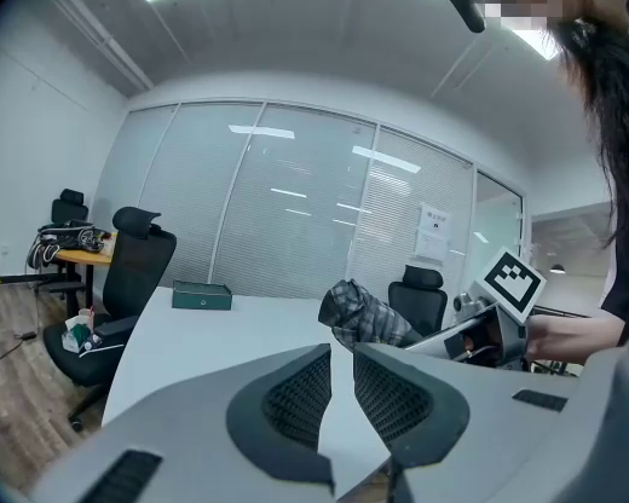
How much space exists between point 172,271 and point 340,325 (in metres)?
1.801

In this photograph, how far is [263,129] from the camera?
4.780 feet

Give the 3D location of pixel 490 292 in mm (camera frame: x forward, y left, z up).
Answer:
(125, -166, -39)

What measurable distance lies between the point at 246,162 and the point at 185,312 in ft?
4.243

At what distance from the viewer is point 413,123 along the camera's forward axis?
1.418 meters

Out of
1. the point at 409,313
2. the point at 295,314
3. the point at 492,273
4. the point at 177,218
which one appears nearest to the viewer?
the point at 492,273

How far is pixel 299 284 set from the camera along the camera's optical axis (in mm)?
1397

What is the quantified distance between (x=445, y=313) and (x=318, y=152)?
5.922 feet

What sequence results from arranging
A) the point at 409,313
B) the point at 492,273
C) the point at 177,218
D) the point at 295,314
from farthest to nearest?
the point at 177,218, the point at 409,313, the point at 295,314, the point at 492,273

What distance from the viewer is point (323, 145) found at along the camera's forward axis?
143.2cm

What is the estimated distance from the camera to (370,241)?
1.388 metres

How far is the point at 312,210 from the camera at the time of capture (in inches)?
55.68

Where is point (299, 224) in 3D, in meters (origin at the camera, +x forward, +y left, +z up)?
(1.414, 0.118, 0.211)

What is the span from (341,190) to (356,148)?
42.1 centimetres

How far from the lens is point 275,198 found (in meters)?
1.429

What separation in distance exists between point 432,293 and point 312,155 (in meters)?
1.475

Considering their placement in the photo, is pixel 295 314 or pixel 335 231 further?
pixel 335 231

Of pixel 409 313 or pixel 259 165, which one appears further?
pixel 259 165

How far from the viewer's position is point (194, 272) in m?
1.427

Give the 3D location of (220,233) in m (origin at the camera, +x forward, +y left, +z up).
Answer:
(1.434, 0.765, 0.144)

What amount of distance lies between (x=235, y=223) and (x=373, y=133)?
141.3 cm

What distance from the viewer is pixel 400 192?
1.393 m

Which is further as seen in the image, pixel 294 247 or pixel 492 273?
pixel 294 247
